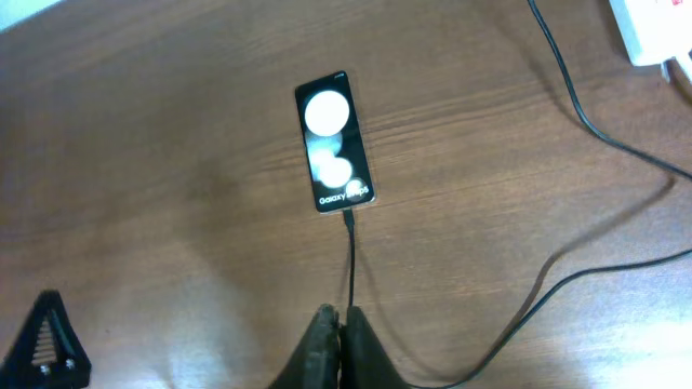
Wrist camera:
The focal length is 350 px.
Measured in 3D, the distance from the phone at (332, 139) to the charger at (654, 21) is 32.9 cm.
